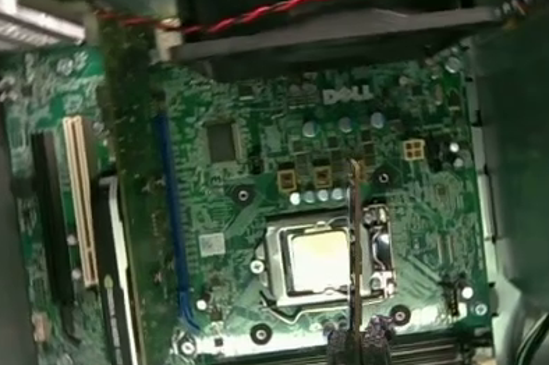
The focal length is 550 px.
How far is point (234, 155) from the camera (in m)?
0.291
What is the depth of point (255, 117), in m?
0.293
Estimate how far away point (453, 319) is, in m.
0.298
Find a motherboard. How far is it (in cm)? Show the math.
Pixel: (183, 198)
Edge pixels: (24, 249), (478, 203)
Span in the image = √((478 − 24)² + (249 − 203)²) = 456 px
Real span ≈ 24.3 cm
Distance = focal length × real span ÷ span in the image = 550 × 24.3 ÷ 456 = 29.3 cm
